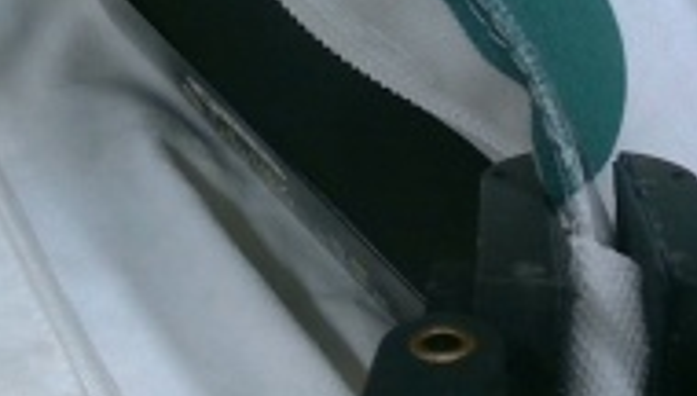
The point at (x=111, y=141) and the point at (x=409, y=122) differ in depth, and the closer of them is the point at (x=409, y=122).
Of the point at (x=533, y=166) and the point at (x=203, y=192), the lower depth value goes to the point at (x=533, y=166).
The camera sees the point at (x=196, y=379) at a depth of 212 millimetres.
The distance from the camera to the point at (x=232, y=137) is 237 millimetres.
